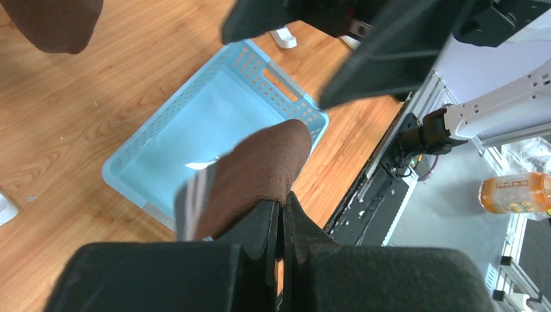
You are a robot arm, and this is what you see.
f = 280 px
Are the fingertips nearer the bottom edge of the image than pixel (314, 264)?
No.

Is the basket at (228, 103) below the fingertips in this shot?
No.

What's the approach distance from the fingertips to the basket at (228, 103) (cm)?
30.9 cm.

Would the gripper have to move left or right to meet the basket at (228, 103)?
Left.

